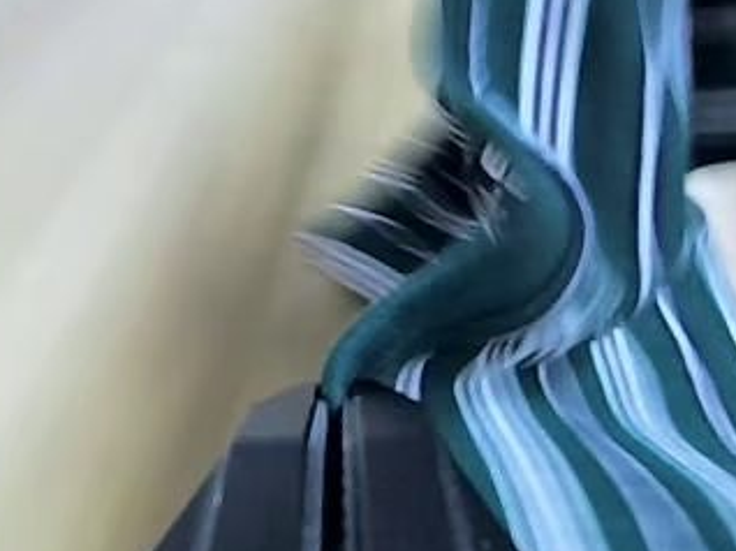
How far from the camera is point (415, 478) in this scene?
0.07 metres

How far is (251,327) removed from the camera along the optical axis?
234 millimetres

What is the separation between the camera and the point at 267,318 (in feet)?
0.78

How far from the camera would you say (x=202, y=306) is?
0.783ft

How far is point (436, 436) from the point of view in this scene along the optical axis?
74 millimetres

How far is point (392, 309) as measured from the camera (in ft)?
0.35

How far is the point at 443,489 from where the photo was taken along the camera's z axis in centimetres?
6.6

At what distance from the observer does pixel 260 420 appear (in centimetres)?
7.8

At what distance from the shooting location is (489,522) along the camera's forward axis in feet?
0.21
